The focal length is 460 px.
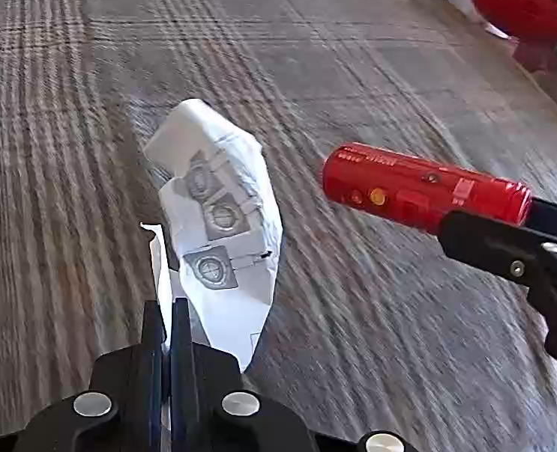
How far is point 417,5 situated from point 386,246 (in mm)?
390

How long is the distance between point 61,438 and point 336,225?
19.7 cm

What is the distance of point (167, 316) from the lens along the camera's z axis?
111 mm

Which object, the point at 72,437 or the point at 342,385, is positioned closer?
the point at 72,437

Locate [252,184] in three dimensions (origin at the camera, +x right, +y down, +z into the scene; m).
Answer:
(-0.008, -0.013, 0.143)

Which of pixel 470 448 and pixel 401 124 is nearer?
pixel 470 448

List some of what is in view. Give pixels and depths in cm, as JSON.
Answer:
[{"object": "crumpled white paper", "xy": [220, 231], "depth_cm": 14.3}, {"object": "tube", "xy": [421, 187], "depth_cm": 18.6}]

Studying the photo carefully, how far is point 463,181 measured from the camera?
180 mm

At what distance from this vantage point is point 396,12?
0.464 metres

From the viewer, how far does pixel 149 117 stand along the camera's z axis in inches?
10.09

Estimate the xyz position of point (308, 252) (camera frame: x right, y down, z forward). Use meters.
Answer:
(0.015, 0.013, 0.230)

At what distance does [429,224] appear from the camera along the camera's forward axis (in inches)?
7.24

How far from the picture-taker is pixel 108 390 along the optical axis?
8.2 centimetres

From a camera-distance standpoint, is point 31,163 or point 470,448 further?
point 31,163

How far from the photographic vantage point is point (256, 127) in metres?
0.276

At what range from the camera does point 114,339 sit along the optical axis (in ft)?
0.571

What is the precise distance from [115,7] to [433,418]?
1.173ft

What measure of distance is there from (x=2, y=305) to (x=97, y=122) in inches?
4.84
